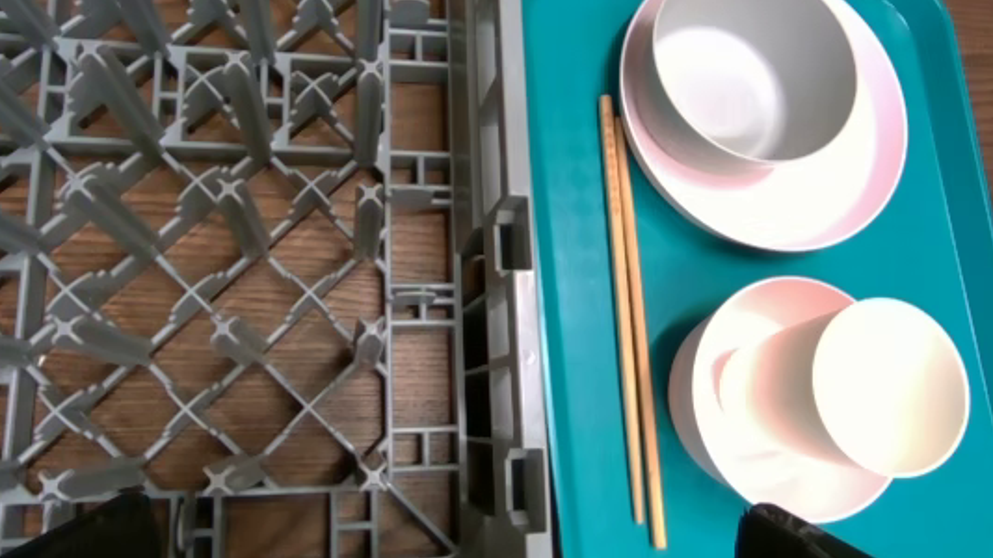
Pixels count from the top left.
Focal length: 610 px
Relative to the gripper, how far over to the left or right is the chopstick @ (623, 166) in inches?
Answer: 3.9 inches right
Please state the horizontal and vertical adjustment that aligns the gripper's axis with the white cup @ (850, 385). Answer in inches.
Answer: 6.7 inches right / 2.6 inches down
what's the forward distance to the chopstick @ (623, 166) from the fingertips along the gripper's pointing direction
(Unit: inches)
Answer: 10.9 inches
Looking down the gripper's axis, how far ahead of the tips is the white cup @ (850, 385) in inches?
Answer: 5.7 inches
